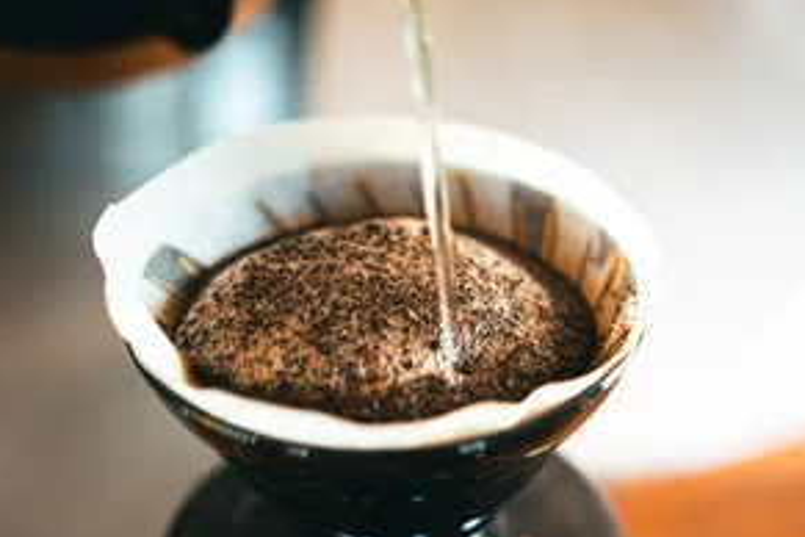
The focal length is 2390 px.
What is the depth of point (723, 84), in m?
0.744
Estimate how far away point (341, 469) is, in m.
0.440
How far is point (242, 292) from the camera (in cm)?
48.3
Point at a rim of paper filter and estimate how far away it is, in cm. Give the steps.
Position in the image: (363, 150)
Edges: (103, 267), (657, 261)
Size in pixels = √((657 - 103)² + (267 - 261)²) = 554 px
Real size ≈ 11.6 cm
Distance = focal length × real size / size in pixels = 2390 × 11.6 / 554 = 50.0 cm
